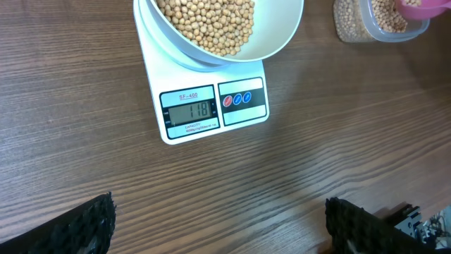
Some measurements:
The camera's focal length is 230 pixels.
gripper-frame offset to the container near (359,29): 20.9 centimeters right, 5.4 centimeters up and 31.7 centimeters forward
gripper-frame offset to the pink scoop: 27.6 centimeters right, 8.0 centimeters up and 31.1 centimeters forward
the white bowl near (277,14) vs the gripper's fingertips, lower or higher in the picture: Higher
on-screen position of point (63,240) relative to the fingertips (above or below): Below
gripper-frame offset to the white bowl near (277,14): 5.9 centimeters right, 7.4 centimeters up and 22.0 centimeters forward
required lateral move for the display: Left
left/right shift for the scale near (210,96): 2.0 centimeters left
